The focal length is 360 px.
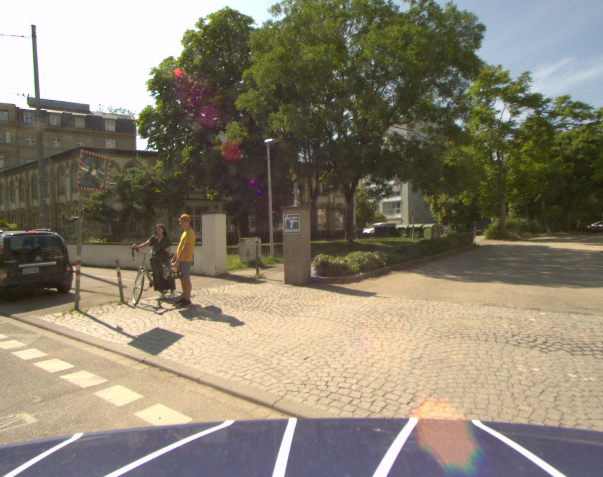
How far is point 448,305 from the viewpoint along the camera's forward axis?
7.08 metres

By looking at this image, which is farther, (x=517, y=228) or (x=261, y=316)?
(x=517, y=228)

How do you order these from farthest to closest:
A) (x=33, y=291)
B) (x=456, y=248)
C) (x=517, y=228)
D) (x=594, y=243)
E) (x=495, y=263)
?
1. (x=517, y=228)
2. (x=594, y=243)
3. (x=456, y=248)
4. (x=495, y=263)
5. (x=33, y=291)

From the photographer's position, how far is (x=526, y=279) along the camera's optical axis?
995cm

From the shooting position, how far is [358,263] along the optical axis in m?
10.0

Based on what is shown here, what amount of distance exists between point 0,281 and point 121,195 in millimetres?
16231

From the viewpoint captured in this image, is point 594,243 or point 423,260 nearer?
point 423,260

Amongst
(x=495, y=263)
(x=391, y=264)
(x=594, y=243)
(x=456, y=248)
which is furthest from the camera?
(x=594, y=243)

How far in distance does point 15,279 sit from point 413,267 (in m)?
11.3

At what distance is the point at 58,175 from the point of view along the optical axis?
29702mm

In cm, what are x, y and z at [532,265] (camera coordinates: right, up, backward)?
(858, -99, -1351)

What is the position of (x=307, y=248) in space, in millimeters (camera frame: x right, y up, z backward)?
(131, -240, -8930)

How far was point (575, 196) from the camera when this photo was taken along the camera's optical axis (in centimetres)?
3692

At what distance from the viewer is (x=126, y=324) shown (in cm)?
640

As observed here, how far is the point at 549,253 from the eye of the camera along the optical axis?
18427 mm

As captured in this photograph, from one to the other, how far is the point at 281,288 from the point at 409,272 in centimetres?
463

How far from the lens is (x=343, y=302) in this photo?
757 centimetres

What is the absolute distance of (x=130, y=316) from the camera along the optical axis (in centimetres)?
702

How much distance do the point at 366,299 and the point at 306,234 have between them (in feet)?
7.22

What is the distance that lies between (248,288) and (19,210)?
36.9 metres

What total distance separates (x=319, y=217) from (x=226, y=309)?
2996cm

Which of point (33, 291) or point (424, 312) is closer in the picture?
point (424, 312)

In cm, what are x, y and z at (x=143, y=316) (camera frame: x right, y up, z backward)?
(-313, -154, -698)
